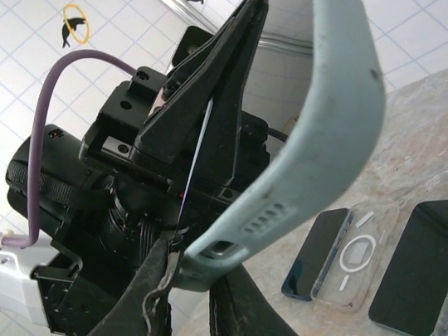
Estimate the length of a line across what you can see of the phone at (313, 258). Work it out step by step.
True span ≈ 14.5 cm
Opposite edges: (294, 298), (338, 209)
Span in pixels = sqrt((338 - 294)^2 + (298 - 209)^2) = 99 px
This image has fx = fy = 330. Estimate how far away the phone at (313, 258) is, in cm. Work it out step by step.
Depth = focal length * true span / span in pixels = 330 * 14.5 / 99 = 48.3 cm
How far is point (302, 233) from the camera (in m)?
0.550
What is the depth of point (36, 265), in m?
0.251
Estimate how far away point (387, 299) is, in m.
0.314
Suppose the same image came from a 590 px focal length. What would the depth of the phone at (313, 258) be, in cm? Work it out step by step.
Depth = focal length * true span / span in pixels = 590 * 14.5 / 99 = 86.4 cm
